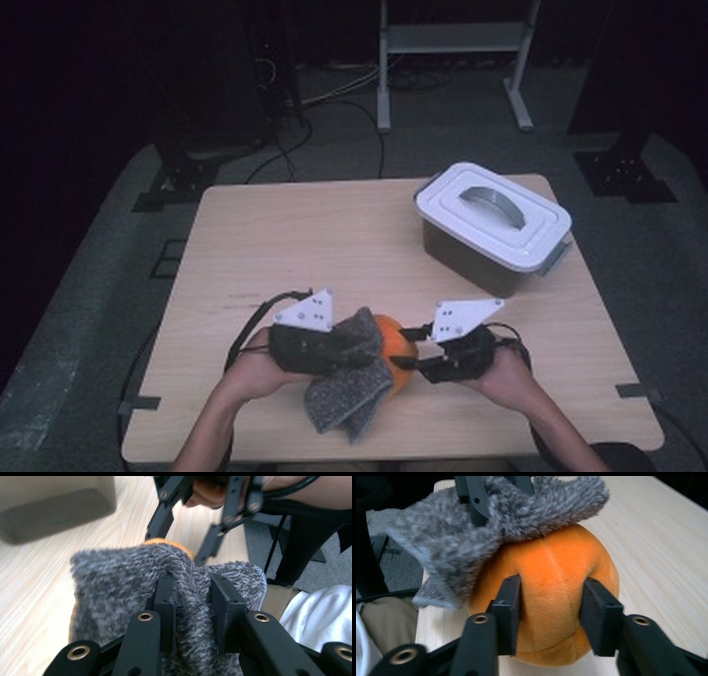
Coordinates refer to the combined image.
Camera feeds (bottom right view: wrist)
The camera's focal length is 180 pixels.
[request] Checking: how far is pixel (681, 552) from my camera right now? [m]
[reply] 0.315 meters
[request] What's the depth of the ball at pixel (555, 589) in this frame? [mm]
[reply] 84 millimeters
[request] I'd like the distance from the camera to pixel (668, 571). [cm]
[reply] 28.3 centimeters
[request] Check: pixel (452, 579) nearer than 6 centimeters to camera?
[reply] no
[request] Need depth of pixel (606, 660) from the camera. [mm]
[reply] 189 millimeters
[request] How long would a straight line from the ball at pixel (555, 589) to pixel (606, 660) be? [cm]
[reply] 15.0 centimeters
